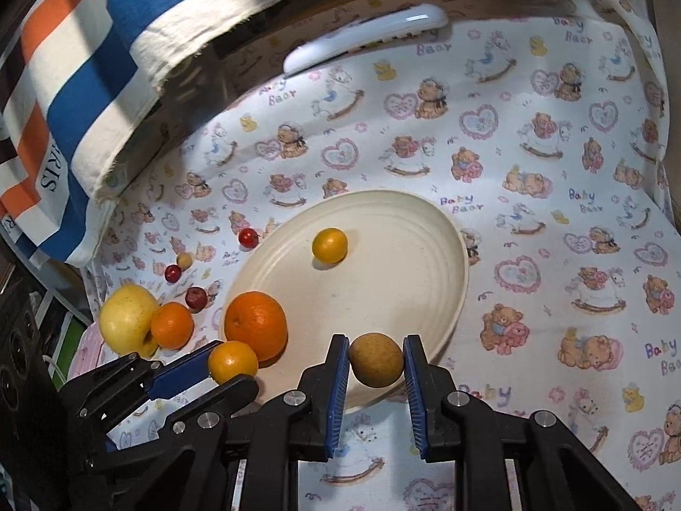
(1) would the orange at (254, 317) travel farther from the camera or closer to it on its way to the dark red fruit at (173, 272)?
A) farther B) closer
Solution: A
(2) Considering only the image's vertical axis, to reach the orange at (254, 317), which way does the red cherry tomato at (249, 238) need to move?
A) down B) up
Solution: A
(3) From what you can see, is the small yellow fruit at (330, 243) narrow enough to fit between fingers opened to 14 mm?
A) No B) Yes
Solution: A
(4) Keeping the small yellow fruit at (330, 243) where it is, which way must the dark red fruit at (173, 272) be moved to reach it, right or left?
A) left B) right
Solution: B
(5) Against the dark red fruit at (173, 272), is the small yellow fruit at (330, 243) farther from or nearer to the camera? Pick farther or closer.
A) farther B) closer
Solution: B
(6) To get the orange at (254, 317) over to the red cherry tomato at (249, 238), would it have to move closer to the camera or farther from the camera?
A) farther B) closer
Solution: A
